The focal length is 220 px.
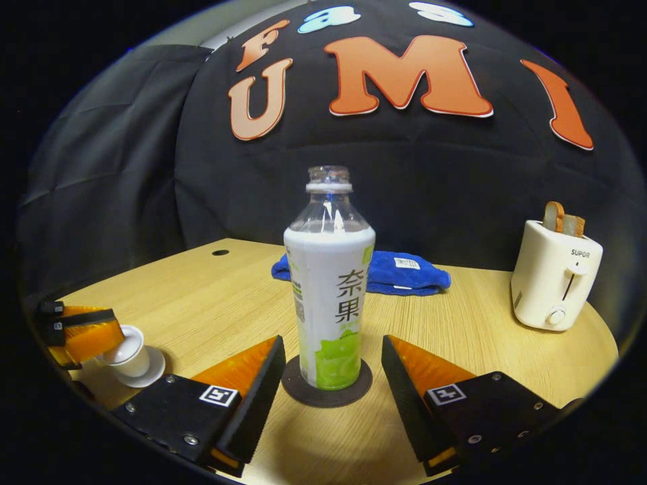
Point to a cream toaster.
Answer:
[552,282]

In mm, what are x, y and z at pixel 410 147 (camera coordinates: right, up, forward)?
(164, 208, 353)

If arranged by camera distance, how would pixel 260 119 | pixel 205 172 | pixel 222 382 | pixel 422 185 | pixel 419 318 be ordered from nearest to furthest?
pixel 222 382 < pixel 419 318 < pixel 422 185 < pixel 260 119 < pixel 205 172

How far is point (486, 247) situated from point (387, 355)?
0.391 m

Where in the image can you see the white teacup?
(129,351)

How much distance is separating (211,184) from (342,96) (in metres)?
0.515

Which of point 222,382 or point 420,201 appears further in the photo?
point 420,201

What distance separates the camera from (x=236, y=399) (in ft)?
0.198

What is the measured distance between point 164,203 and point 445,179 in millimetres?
934

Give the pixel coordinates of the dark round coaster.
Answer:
(327, 397)

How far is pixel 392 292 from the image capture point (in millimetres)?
365

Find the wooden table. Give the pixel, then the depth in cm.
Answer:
(490,350), 18.9 cm

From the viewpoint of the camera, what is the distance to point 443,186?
352 mm

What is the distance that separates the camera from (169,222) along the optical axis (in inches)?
28.10

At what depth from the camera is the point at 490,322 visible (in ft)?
0.799

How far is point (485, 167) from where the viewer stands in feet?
0.952

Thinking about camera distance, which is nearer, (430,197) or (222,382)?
(222,382)

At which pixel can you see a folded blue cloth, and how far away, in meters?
[393, 273], 0.390 meters

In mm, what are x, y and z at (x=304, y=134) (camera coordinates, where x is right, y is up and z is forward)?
(-48, 294, 456)

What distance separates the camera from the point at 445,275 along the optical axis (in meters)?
0.348

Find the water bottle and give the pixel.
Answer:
(332,296)

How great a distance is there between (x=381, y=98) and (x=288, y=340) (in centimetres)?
50.9

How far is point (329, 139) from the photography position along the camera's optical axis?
431 mm
